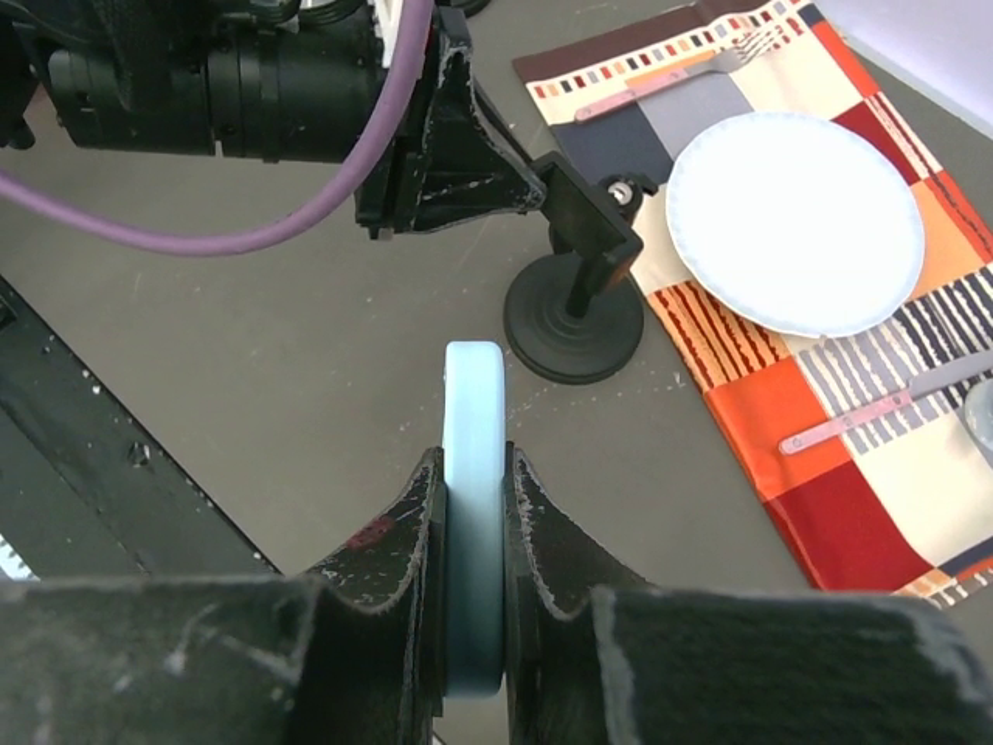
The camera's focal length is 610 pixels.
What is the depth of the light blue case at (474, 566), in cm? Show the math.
Actual size ≈ 6.5 cm
Edges: (474, 342), (474, 694)
Apparent size = 694 - 342 = 352 px
Depth = focal length · actual size / apparent size = 610 · 6.5 / 352 = 11.3 cm
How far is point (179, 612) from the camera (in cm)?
3.3
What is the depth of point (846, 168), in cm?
51.1
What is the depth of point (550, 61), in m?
0.57
